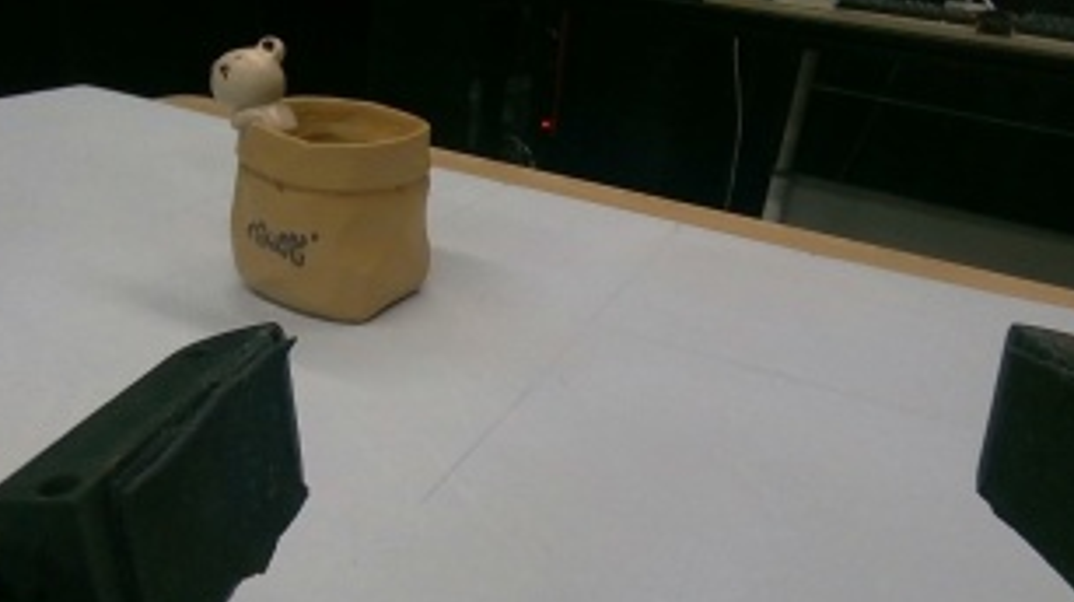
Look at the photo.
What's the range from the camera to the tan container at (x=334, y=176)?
29 centimetres
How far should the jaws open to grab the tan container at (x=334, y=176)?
8 centimetres
